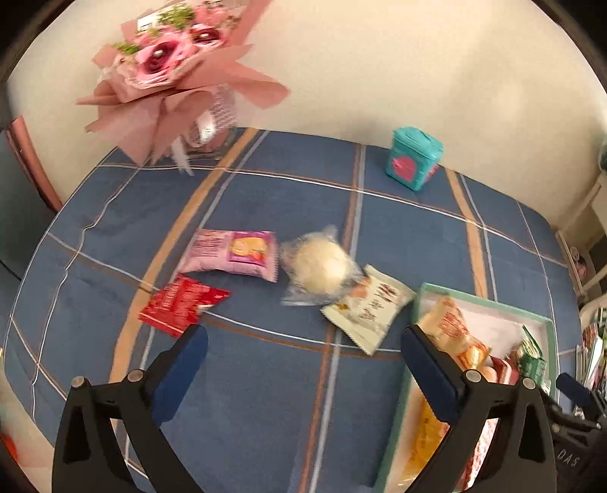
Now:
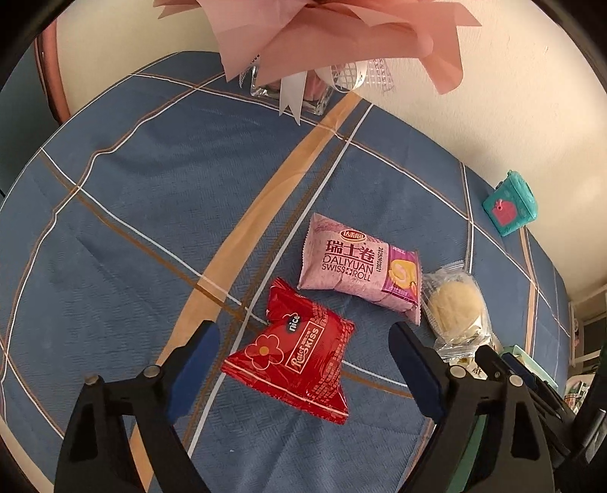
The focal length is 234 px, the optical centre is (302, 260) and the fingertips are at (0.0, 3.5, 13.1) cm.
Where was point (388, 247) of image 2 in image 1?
[233, 233]
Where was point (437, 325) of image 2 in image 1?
[298, 279]
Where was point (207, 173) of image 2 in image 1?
[143, 225]
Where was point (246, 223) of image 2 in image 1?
[163, 247]
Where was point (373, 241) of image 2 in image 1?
[223, 232]
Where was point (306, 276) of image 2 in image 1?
[185, 265]
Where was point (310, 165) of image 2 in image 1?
[203, 199]
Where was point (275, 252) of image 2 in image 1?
[178, 259]
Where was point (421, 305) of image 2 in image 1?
[277, 266]
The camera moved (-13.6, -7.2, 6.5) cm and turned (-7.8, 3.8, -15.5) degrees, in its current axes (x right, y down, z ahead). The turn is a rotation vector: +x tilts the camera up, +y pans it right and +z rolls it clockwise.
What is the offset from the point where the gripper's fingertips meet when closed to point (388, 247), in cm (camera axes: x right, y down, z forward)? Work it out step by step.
Match in image 1: (233, 233)
Lens distortion: small
Without the rotation = (233, 233) rotated by (7.8, -3.8, 15.5) degrees = (228, 179)
Parallax in x = 228 − 388 = -160 px
Pixels from centre = 228 − 302 = -74 px
Depth = (focal length × move right − pixels from centre × move ahead) / parallax = (234 × (-13.6) − (-74) × 6.5) / (-160) = (-3182.4 − (-481)) / (-160) = -2701.4 / (-160) = 16.9 cm
Right of the camera ≈ 6.6 cm
Down from the camera ≈ -1.0 cm
From the fingertips = (right, down, depth) − fingertips = (6.6, -1.0, 16.9) − (0.0, 3.5, 13.1) = (6.6, -4.5, 3.8) cm
Would the fingertips close on that exact spot? no
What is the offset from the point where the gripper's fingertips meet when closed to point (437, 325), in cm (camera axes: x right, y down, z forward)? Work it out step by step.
Match in image 1: (298, 279)
Lens distortion: too large to triangulate
Depth by eye ≈ 16.3 cm
Right of the camera ≈ 11.1 cm
Down from the camera ≈ 5.3 cm
From the fingertips = (right, down, depth) − fingertips = (11.1, 5.3, 16.3) − (0.0, 3.5, 13.1) = (11.1, 1.8, 3.2) cm
Would the fingertips close on that exact spot? no
